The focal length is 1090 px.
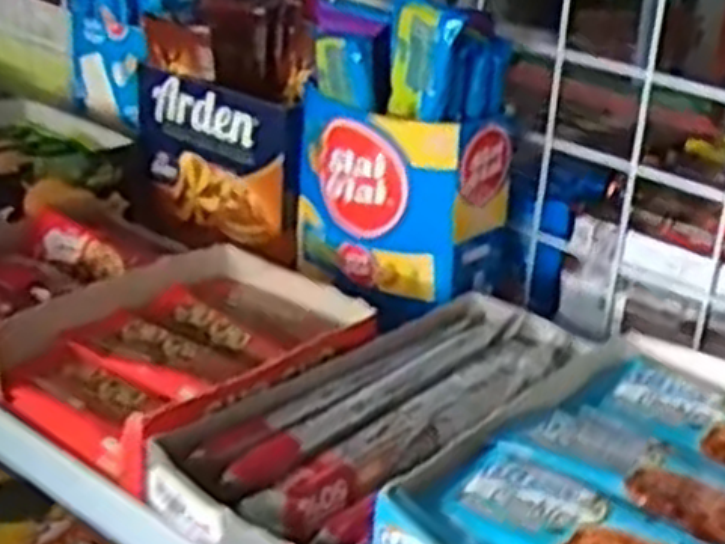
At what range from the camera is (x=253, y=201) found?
71.8cm

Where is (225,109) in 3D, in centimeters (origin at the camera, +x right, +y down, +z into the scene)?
(-8.7, -10.5, 71.8)

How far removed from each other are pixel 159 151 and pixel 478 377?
306 millimetres

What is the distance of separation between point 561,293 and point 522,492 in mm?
281

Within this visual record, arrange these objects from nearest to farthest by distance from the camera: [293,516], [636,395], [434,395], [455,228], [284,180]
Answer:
1. [293,516]
2. [636,395]
3. [434,395]
4. [455,228]
5. [284,180]

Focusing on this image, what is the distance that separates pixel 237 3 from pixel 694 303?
401 mm

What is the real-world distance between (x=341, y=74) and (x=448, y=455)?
263 millimetres

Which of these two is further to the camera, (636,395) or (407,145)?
(407,145)

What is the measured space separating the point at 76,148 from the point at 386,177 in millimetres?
245

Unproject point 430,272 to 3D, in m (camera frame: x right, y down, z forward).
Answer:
(0.040, 0.000, 0.644)

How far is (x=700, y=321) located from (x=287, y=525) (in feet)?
0.967

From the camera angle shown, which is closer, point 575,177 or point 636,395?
point 636,395

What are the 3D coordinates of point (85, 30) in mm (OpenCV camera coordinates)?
(-197, -174, 815)

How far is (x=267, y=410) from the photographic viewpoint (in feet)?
1.780

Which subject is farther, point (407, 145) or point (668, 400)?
point (407, 145)

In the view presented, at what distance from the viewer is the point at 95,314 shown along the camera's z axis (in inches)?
24.52

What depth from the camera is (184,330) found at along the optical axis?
0.622m

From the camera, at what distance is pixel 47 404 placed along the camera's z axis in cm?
57.5

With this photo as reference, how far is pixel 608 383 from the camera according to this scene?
0.528 meters

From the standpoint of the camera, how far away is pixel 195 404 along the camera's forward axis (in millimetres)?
517

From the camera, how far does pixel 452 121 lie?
615 millimetres

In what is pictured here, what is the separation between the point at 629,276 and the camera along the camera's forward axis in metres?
0.653

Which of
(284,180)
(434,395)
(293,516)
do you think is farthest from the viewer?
(284,180)
